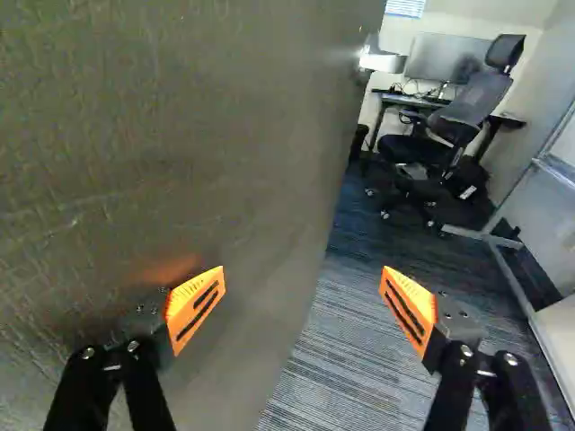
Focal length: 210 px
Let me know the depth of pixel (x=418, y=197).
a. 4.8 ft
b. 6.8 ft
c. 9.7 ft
b
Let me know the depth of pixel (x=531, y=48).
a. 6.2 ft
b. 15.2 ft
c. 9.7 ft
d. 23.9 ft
a
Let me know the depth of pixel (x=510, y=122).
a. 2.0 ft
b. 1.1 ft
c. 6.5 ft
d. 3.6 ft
c
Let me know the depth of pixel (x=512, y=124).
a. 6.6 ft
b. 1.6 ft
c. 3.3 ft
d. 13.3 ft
a
